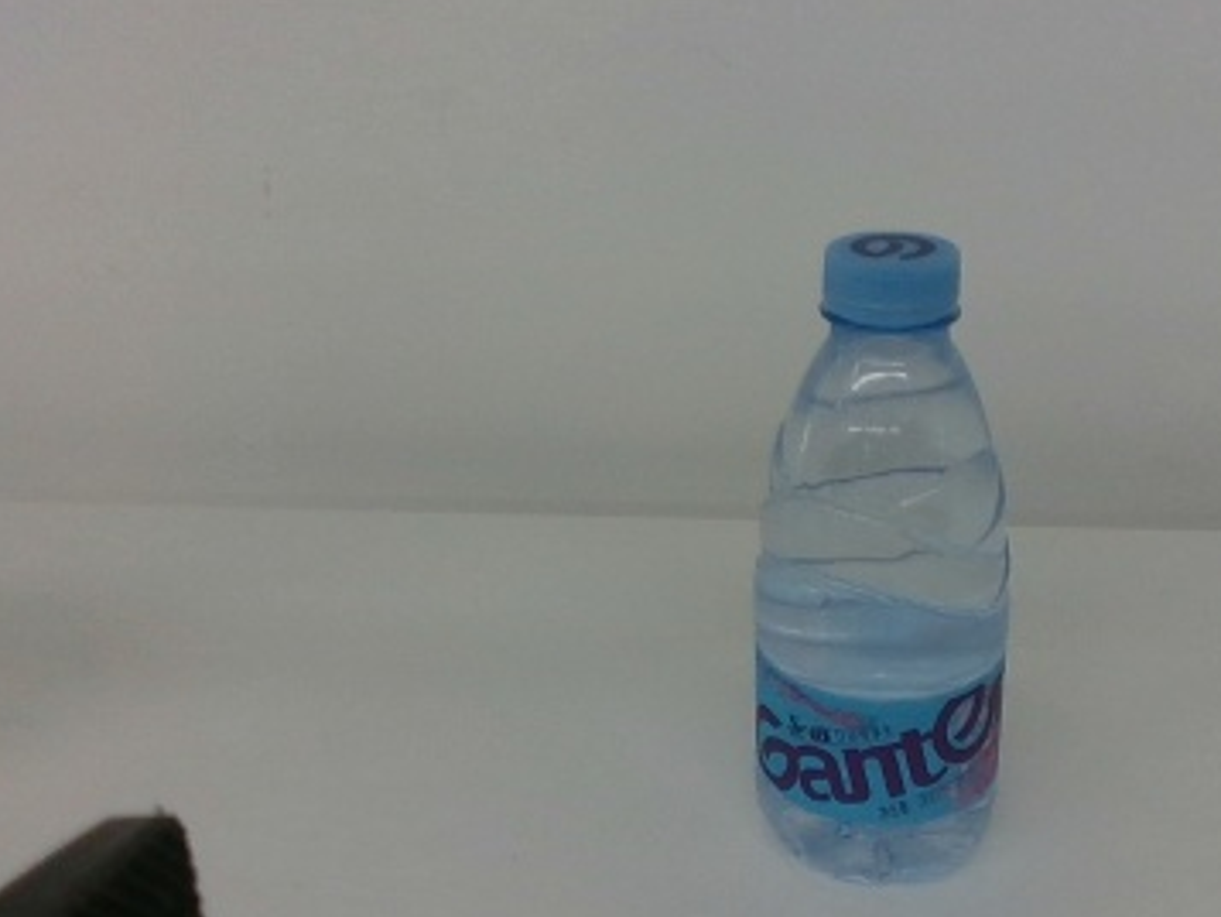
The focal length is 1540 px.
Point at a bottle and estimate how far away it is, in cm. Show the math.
Position in the image: (880, 566)
Edges: (882, 234), (882, 881)
Apparent size = 881 - 234 = 647 px
True size ≈ 16.0 cm
Distance from the camera = focal length · true size / apparent size = 1540 · 16.0 / 647 = 38.1 cm
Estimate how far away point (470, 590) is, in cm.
55.2
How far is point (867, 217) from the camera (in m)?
0.603
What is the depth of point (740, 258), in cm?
61.5
